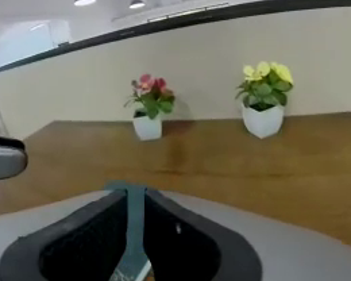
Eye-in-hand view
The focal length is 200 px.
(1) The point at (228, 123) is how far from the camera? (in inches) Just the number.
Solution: 20.6
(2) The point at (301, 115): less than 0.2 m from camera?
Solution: No.
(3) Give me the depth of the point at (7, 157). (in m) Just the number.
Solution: 0.134
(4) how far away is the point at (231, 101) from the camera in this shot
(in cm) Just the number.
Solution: 52.1
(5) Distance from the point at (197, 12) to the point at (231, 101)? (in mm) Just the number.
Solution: 249
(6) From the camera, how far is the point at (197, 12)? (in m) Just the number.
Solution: 0.469
